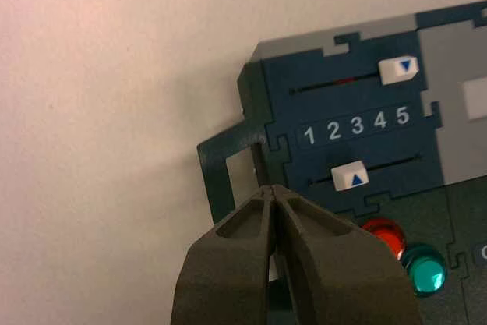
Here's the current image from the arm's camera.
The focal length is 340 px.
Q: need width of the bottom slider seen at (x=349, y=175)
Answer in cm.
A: 1.4 centimeters
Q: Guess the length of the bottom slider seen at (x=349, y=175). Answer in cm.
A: 2.0 centimeters
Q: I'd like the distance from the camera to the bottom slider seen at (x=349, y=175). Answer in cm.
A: 19.5 centimeters
